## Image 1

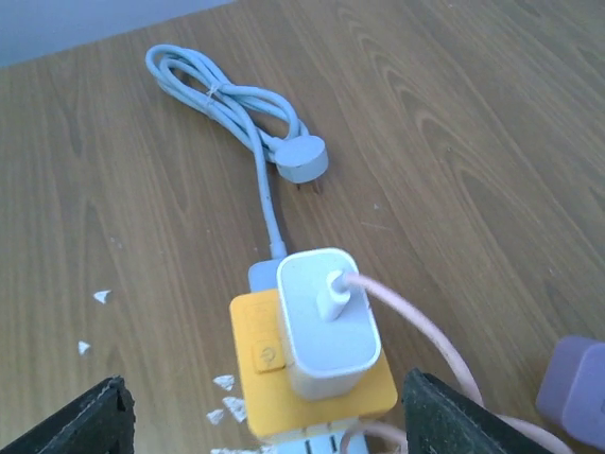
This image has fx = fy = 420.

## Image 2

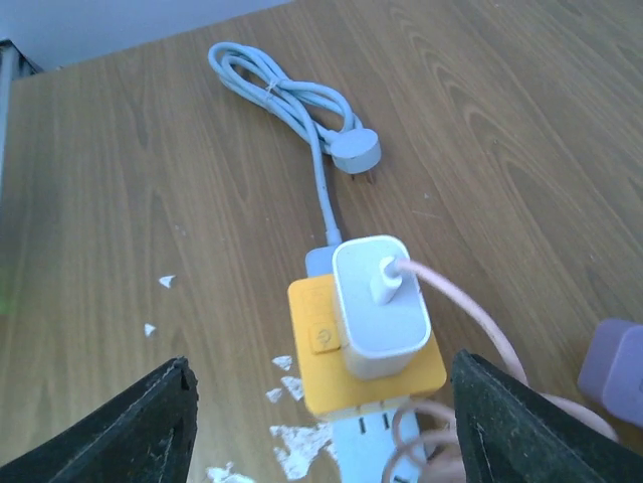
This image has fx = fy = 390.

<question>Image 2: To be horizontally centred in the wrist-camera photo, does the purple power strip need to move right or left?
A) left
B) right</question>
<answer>A)</answer>
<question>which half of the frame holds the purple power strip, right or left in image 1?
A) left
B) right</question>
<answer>B)</answer>
